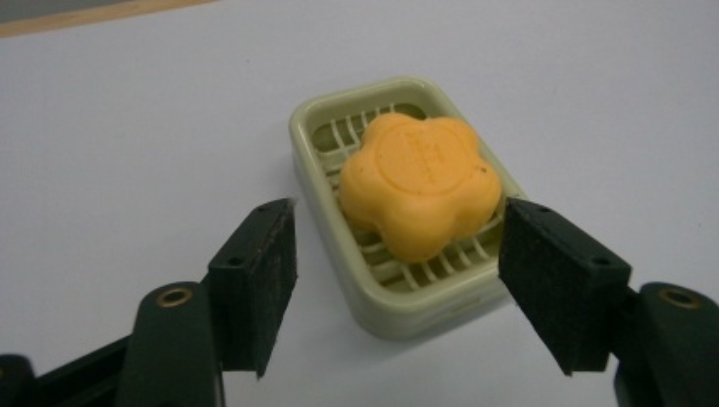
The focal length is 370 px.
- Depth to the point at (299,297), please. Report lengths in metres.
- About 0.167 m.
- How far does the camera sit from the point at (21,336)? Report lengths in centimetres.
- About 15.6 cm.
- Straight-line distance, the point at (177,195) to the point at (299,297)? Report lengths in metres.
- About 0.090 m.
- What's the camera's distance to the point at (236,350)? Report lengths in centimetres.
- About 7.3 cm.
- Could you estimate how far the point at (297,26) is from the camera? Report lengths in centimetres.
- About 28.5 cm.
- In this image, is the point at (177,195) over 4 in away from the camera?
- Yes.
